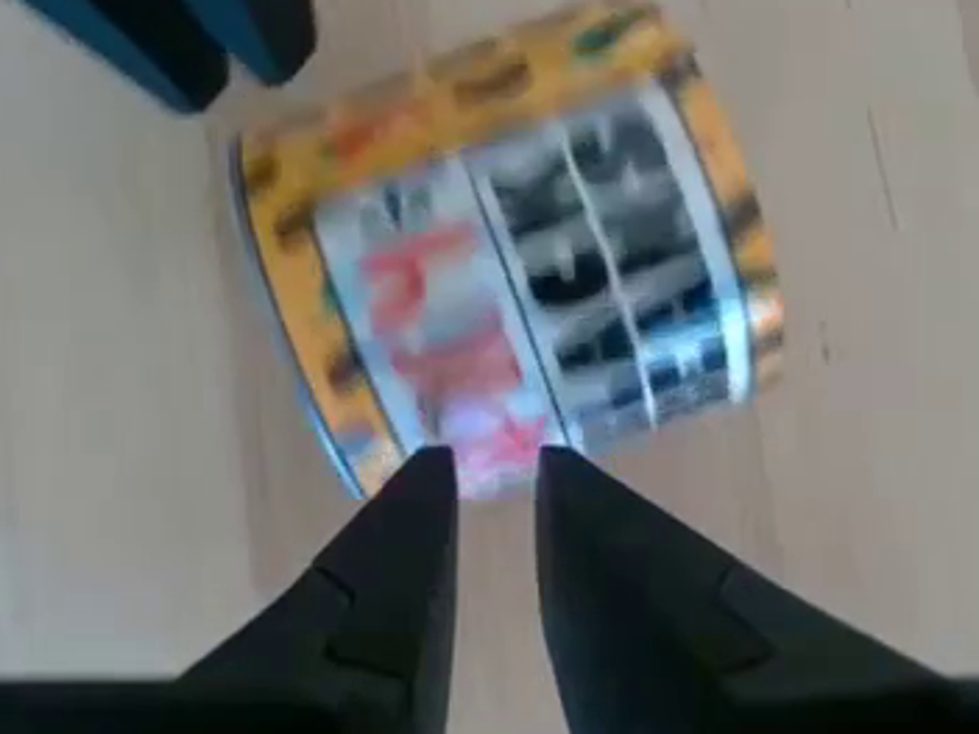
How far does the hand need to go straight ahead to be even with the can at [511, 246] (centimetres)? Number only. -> 0.9
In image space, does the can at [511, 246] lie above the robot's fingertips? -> yes
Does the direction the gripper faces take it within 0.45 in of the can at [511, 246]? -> no
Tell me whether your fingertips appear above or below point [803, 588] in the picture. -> above
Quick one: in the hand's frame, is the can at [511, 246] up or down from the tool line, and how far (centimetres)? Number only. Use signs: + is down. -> -2.7
